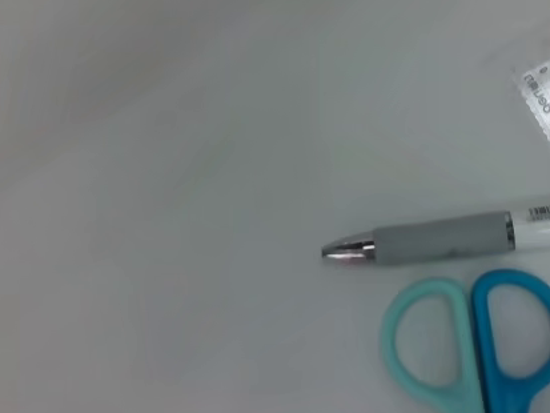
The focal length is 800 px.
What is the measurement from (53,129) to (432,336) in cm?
13.8

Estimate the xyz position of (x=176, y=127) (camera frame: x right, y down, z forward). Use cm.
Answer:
(-3.1, -2.5, 26.1)

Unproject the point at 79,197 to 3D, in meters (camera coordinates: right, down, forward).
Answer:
(-0.062, -0.003, 0.263)

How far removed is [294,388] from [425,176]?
0.073 meters

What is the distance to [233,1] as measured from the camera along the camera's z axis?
0.268m

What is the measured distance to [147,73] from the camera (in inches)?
10.56

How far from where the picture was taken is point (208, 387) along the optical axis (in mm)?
240

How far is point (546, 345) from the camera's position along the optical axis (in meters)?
0.222

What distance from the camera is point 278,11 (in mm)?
263

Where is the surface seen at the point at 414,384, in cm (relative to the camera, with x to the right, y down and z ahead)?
(3.9, 5.0, 22.6)

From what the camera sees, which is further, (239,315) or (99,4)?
(99,4)

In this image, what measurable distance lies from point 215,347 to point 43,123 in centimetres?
9.4

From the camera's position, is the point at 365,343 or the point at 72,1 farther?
the point at 72,1

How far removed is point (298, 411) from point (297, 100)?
0.095m

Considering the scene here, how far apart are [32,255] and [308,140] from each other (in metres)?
0.093

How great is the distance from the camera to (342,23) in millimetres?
258

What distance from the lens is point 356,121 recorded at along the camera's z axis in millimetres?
249

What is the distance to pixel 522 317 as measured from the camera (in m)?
0.225

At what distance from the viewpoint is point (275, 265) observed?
24.4 cm

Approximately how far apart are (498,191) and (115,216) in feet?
0.389
